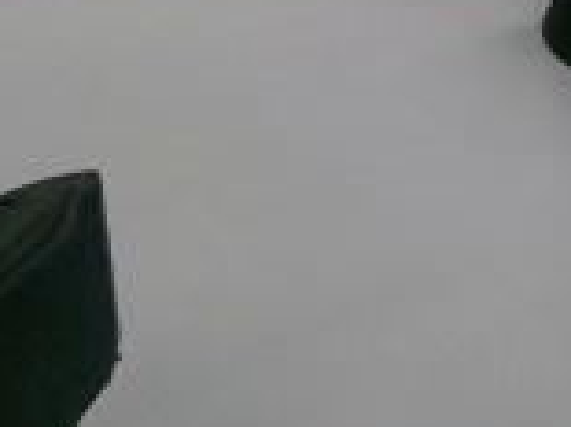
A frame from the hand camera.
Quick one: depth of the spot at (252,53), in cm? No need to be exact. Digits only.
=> 31
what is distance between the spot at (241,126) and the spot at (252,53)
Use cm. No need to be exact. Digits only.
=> 5
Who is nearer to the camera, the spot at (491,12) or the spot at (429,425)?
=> spot at (429,425)
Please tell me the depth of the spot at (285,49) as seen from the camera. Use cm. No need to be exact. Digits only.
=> 31
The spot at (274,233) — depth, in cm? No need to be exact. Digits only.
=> 23
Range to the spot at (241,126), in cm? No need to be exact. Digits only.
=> 27
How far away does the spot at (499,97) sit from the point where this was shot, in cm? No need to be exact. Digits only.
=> 28
